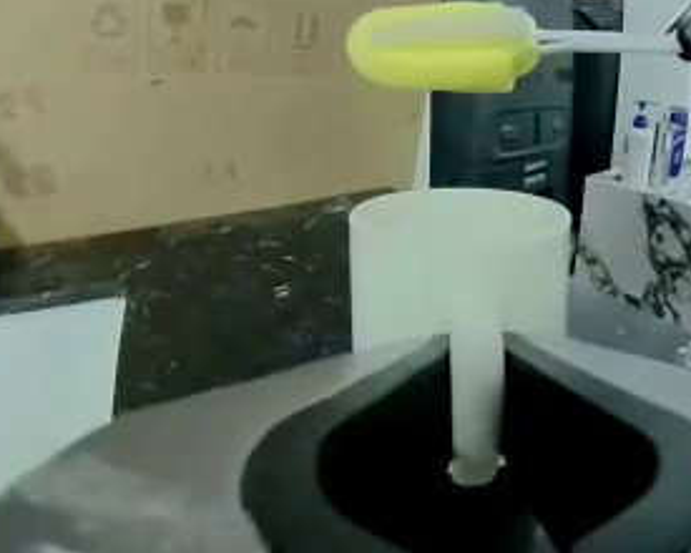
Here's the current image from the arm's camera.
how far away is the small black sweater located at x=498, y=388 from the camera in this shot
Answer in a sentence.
This image doesn't seem to have a small black sweater in it.
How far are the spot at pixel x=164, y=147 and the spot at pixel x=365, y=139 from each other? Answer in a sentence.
A string stretched from the spot at pixel x=164, y=147 to the spot at pixel x=365, y=139 would measure 21.4 centimeters.
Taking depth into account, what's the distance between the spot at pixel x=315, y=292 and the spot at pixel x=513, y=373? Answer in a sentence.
The distance of the spot at pixel x=315, y=292 from the spot at pixel x=513, y=373 is about 18.5 centimeters.
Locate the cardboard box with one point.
x=174, y=119
